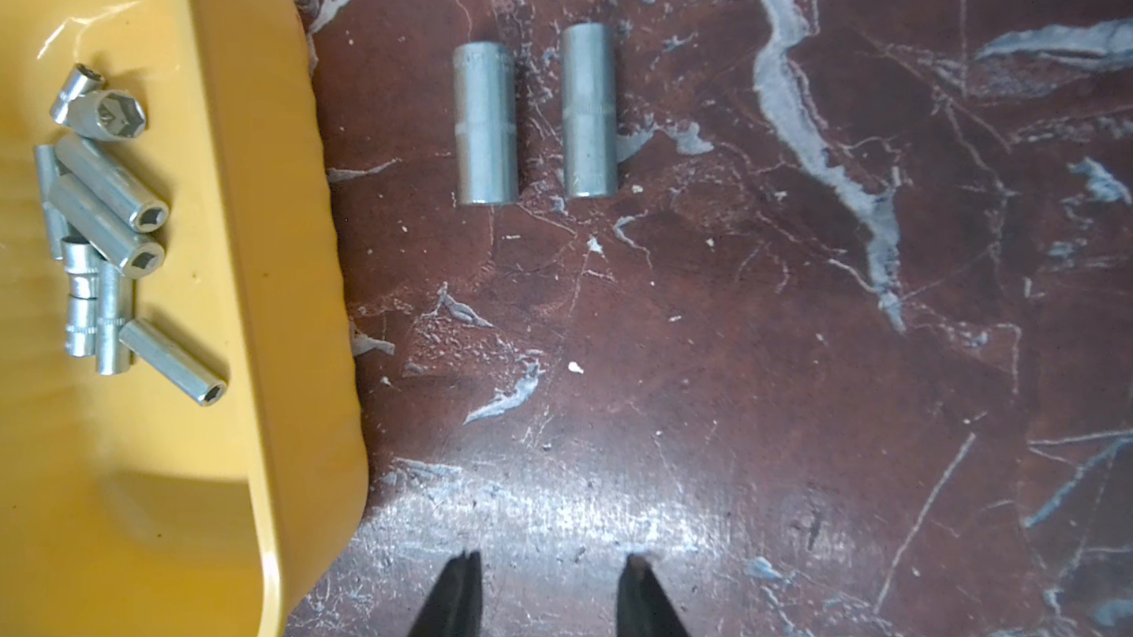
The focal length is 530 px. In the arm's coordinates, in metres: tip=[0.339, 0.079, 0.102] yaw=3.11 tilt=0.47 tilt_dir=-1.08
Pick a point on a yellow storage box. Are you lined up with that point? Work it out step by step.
Yellow storage box: at (2, 511)
Spot straight below the gripper: (612, 420)
Offset right in the image ≈ -0.236 m
Offset up in the image ≈ -0.042 m
Image right, in the arm's axes = (cos(yaw), sin(yaw)) = (cos(3.11), sin(3.11)) = (-1.000, 0.032)
Image up, in the arm's axes = (-sin(yaw), cos(yaw)) = (-0.032, -1.000)
Move = offset right × image right + offset up × image up = -0.236 × (-1.000, 0.032) + (-0.042) × (-0.032, -1.000) = (0.237, 0.034) m
Goal = tip + move = (0.339, 0.079) + (0.237, 0.034) = (0.576, 0.113) m
Distance to move = √(0.237² + 0.034²) = 0.239 m
Lined up (within 0.02 m)? 0.239 ≥ 0.02, so no
